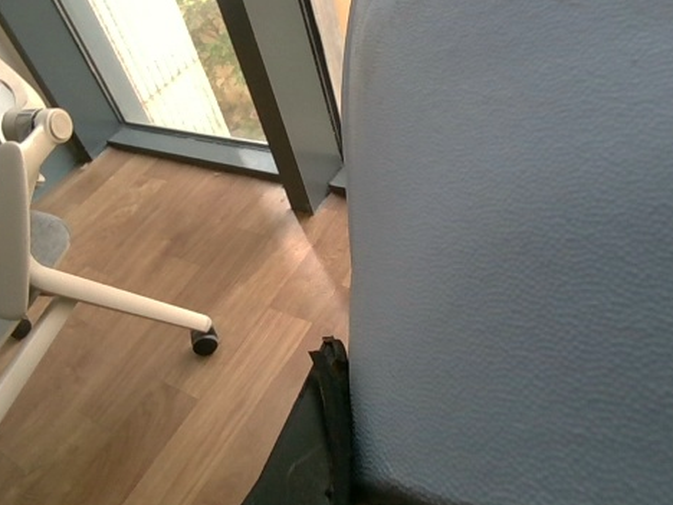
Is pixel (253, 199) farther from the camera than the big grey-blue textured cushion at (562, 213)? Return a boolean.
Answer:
True
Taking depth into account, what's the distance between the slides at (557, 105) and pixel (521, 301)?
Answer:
I can't tell, because I don't see any slides.
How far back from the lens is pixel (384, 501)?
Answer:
That's 2.7 inches.
